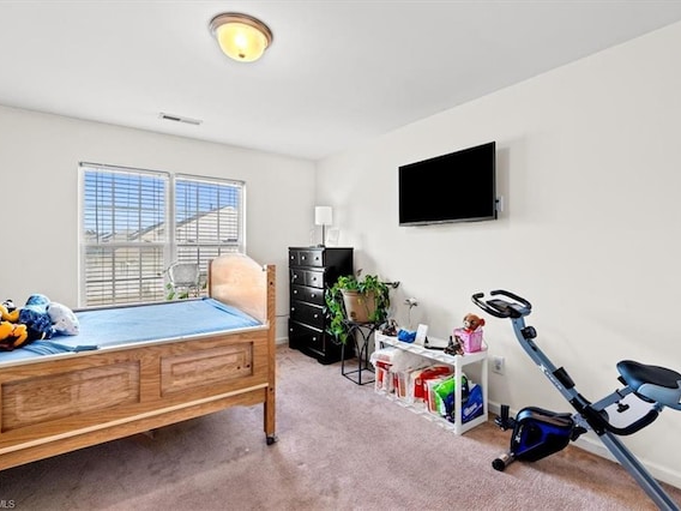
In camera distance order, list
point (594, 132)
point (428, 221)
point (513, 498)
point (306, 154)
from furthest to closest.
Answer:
point (306, 154), point (428, 221), point (594, 132), point (513, 498)

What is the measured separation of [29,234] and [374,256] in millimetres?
3116

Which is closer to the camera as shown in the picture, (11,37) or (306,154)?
(11,37)

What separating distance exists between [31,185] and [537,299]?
416cm

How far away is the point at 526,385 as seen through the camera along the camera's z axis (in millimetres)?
2438

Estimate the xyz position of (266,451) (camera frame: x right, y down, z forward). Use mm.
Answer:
(-442, 1182, 2149)

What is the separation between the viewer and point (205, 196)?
406cm

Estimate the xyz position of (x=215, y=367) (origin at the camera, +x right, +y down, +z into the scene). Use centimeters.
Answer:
(-73, 66, 209)

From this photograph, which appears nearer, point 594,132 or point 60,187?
point 594,132

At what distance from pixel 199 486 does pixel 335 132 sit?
10.0ft

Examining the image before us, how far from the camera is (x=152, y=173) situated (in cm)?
370

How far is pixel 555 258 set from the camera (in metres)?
2.28

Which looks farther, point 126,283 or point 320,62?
point 126,283

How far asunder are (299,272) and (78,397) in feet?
8.45

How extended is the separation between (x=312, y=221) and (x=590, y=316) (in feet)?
11.0

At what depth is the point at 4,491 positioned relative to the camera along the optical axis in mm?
1804

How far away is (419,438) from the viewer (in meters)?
2.30

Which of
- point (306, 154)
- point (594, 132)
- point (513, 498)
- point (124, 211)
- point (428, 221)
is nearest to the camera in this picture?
point (513, 498)

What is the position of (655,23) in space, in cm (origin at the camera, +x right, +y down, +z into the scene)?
(163, -120, 180)

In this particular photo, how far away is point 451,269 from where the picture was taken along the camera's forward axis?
2940 millimetres

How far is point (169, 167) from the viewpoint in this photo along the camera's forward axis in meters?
3.77

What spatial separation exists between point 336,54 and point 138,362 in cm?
205

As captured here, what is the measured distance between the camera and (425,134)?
10.4 ft
